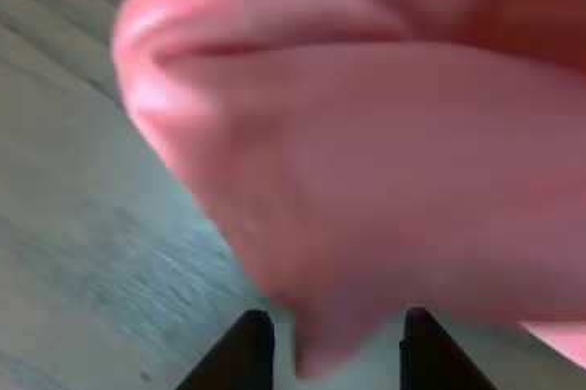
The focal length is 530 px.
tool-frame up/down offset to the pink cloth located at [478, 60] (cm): 4.6 up
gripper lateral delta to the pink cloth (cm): 2.7 right
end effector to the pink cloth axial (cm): 1.8
